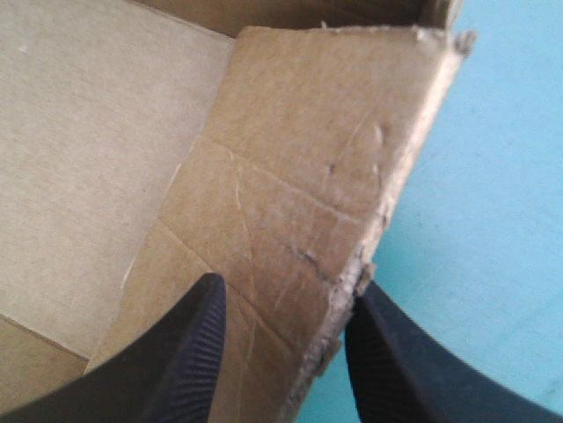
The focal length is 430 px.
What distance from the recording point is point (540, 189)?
205 mm

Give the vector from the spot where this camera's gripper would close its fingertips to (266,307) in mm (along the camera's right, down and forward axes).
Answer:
(-5, -1, -4)

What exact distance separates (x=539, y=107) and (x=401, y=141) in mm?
139

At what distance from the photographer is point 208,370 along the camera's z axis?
10.0cm

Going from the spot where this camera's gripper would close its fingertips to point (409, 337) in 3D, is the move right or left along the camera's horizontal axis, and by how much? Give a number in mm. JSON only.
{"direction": "right", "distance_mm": 24}

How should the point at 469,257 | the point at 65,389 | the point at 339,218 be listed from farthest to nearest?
the point at 469,257 > the point at 339,218 > the point at 65,389

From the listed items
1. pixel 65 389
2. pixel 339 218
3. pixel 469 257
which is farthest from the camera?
pixel 469 257

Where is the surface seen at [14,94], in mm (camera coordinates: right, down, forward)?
(-133, -48, 219)

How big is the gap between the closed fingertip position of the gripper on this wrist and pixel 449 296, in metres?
0.120

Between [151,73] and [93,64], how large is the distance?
0.030m

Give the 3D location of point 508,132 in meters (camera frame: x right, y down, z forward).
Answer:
(0.107, -0.027, 0.206)

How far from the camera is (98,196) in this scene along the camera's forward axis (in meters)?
0.214

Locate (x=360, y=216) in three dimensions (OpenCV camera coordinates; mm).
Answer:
(19, 6, 105)

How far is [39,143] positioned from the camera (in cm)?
21.8

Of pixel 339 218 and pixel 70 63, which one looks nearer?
pixel 339 218

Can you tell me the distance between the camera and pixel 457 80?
20.8cm

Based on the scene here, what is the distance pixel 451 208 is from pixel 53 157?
19.7cm

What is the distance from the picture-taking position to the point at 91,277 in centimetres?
21.4

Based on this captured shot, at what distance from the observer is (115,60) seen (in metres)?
0.214

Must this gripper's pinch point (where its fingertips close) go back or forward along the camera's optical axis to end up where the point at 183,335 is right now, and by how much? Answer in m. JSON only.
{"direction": "back", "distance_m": 0.037}

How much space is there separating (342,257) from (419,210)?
11.9cm

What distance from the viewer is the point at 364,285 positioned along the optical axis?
106 millimetres

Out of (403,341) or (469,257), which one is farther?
(469,257)

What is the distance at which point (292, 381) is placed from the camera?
0.350 ft

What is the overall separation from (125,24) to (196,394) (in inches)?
7.23

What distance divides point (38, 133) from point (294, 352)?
0.179 m

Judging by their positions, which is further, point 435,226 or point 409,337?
point 435,226
